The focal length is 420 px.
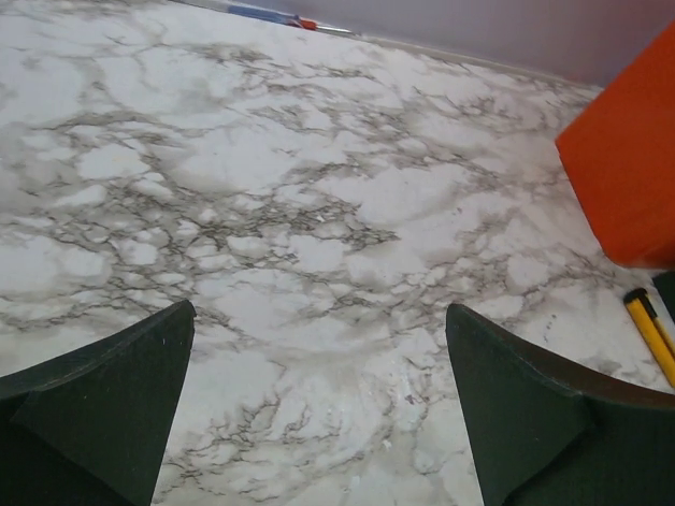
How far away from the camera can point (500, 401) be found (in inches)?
3.94

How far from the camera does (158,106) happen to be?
1.418 ft

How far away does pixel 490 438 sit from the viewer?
107mm

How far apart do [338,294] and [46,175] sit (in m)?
0.275

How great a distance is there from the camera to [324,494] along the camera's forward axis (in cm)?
31.9

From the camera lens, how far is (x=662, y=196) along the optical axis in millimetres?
503

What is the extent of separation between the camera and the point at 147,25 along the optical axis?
18.90 inches

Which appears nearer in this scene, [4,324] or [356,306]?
[4,324]

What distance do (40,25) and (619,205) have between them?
709 mm

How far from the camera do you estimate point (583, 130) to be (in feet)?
2.022

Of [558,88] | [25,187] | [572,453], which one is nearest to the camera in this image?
[572,453]

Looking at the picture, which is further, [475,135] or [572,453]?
[475,135]

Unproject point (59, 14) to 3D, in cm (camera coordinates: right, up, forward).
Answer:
(-29.3, 25.1, 44.4)

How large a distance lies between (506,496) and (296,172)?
0.395 metres

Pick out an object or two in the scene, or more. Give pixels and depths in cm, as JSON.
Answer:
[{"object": "bin", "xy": [631, 158], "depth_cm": 54.3}]

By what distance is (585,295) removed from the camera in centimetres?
52.5

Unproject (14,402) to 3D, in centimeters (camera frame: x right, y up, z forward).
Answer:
(-5.2, -2.4, 6.7)

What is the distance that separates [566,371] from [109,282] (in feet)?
1.118
